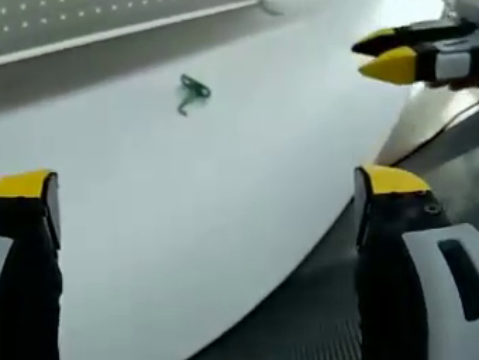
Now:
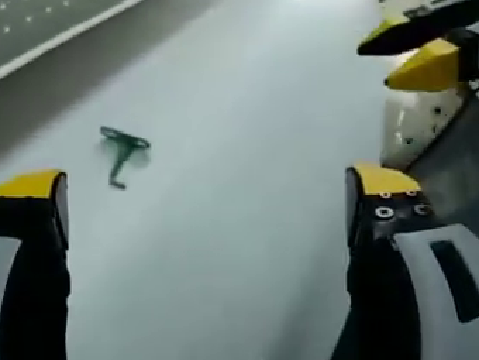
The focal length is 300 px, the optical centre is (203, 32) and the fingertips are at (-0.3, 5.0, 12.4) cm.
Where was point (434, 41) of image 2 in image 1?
[401, 48]
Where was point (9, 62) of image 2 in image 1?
[96, 34]
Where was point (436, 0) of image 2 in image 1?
[420, 23]
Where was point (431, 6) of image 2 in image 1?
[415, 26]
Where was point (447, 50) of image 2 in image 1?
[405, 54]
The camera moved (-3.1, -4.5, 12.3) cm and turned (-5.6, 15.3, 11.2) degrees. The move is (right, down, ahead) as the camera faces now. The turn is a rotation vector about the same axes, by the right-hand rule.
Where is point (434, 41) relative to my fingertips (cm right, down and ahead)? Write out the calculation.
In image 1: (401, 48)
Lens distortion: too large to triangulate
Depth by eye ≈ 14.6 cm
Right of the camera ≈ 14.4 cm
Down from the camera ≈ 0.6 cm
From the fingertips = (right, down, depth) - fingertips = (14.4, 0.6, 14.6) - (-0.3, 5.0, 12.4) = (14.7, -4.4, 2.2) cm
Is that point where the fingertips would close? no
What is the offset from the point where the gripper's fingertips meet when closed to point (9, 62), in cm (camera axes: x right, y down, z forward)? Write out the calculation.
In image 1: (96, 34)
Lens distortion: too large to triangulate
Depth by eye ≈ 26.0 cm
Right of the camera ≈ -19.9 cm
Down from the camera ≈ 3.1 cm
From the fingertips = (right, down, depth) - fingertips = (-19.9, 3.1, 26.0) - (-0.3, 5.0, 12.4) = (-19.6, -1.9, 13.6) cm
Is that point where the fingertips would close? no
